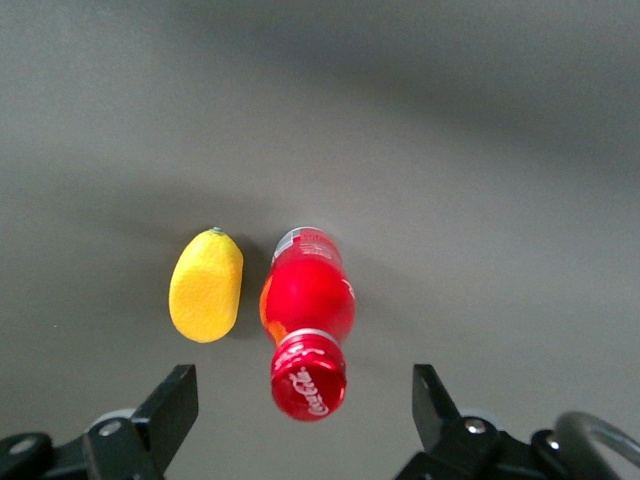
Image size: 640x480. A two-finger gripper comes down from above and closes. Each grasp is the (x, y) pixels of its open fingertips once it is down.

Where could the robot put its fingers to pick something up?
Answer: [[244, 338], [363, 323]]

